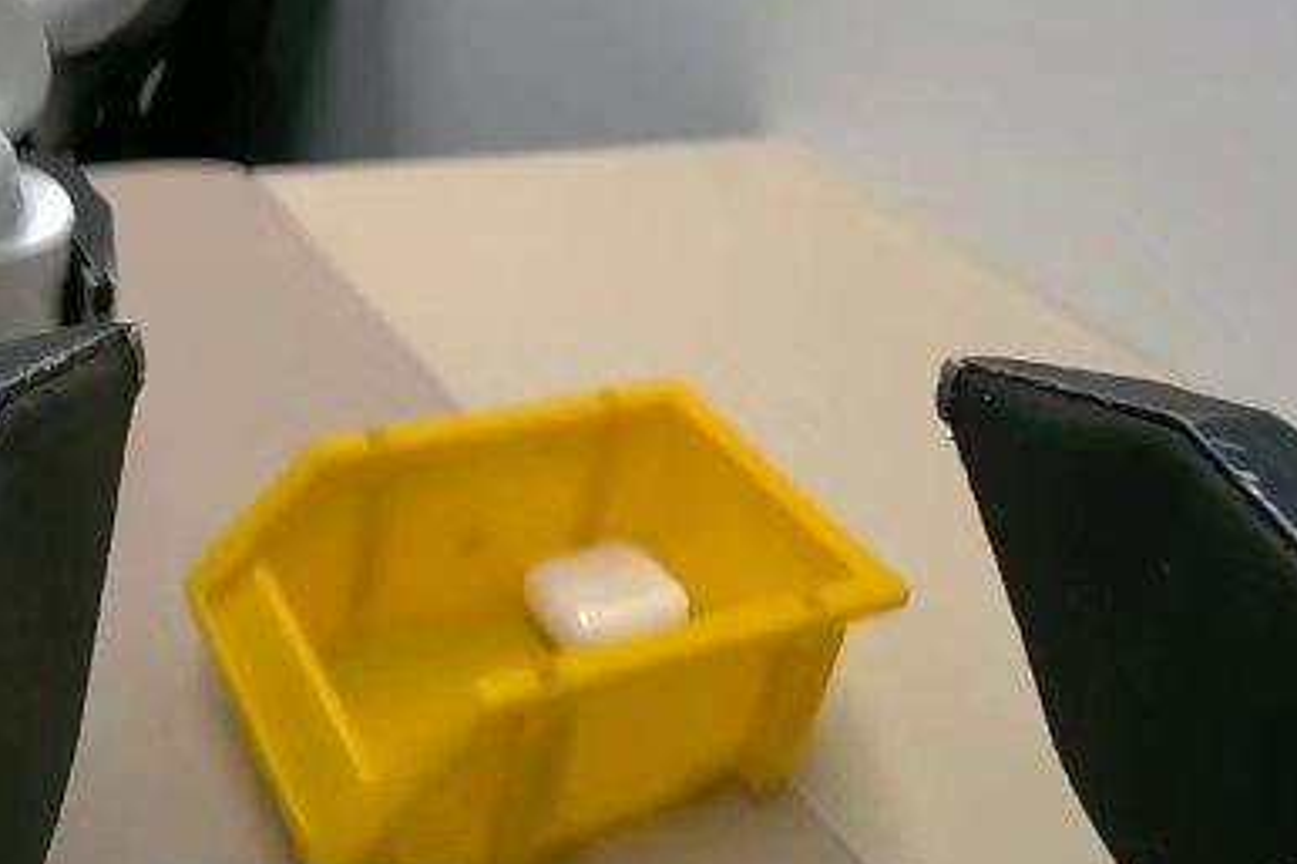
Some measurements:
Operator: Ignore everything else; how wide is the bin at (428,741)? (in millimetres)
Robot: Approximately 123 mm.
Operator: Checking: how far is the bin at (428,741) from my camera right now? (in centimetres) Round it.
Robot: 31 cm from the camera.
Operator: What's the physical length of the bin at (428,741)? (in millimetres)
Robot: About 183 mm.
